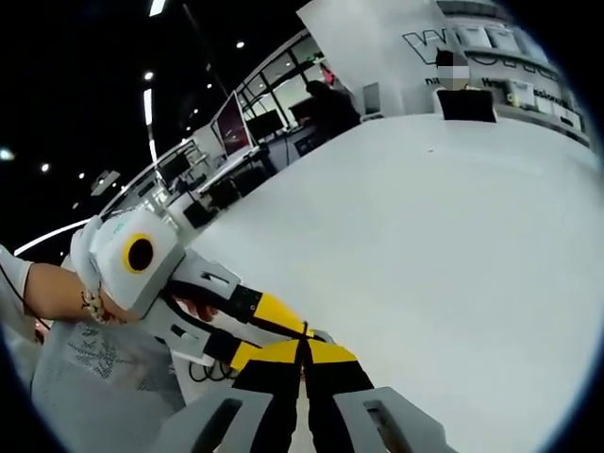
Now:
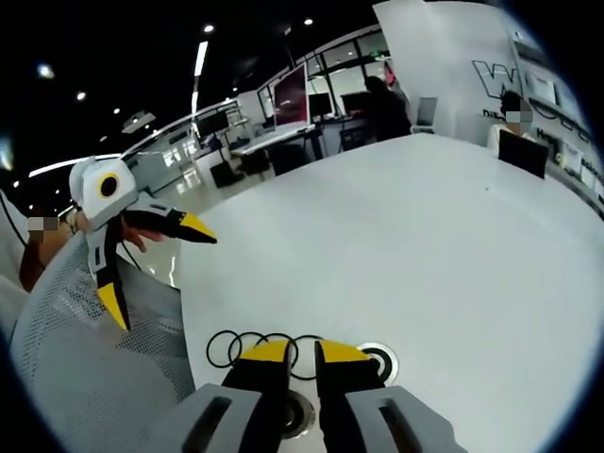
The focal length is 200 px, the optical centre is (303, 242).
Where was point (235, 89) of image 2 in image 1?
[188, 128]
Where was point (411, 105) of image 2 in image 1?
[355, 97]
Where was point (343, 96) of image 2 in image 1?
[290, 108]
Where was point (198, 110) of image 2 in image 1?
[159, 157]
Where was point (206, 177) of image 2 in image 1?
[181, 221]
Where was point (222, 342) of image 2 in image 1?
hidden
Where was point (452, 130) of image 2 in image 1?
[401, 109]
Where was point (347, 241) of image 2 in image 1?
[293, 244]
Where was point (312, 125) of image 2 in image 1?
[257, 147]
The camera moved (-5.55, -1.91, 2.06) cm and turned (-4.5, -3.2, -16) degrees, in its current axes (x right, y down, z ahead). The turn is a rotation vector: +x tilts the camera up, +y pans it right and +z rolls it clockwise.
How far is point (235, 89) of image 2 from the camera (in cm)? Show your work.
In image 1: (188, 128)
Lens distortion: too large to triangulate
Estimated depth ≈ 386.5 cm
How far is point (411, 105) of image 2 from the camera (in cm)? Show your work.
In image 1: (355, 97)
Lens distortion: too large to triangulate
Estimated depth ≈ 164.1 cm
